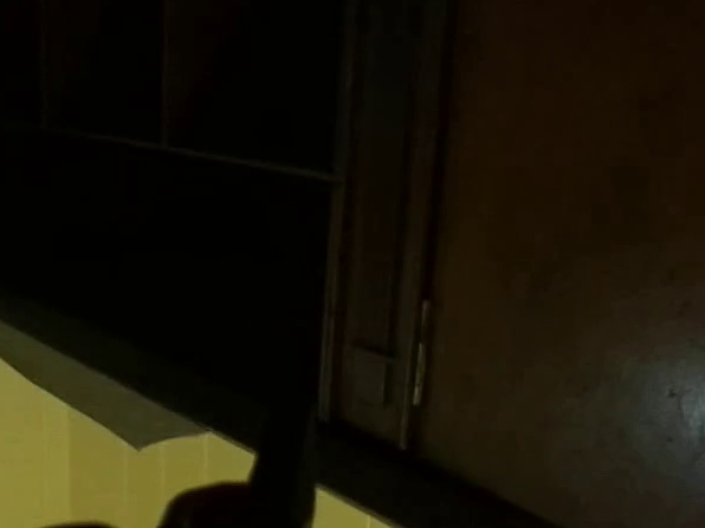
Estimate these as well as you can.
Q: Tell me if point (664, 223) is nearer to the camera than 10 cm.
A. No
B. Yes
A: A. No
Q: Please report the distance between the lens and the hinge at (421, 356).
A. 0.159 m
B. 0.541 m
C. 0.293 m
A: C. 0.293 m
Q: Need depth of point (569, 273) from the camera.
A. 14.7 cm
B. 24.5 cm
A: B. 24.5 cm
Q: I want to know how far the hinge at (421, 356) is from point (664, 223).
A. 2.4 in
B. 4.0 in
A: B. 4.0 in
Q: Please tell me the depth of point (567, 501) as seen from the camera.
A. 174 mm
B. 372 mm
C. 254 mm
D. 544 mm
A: C. 254 mm
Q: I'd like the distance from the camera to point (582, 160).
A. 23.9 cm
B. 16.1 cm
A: A. 23.9 cm
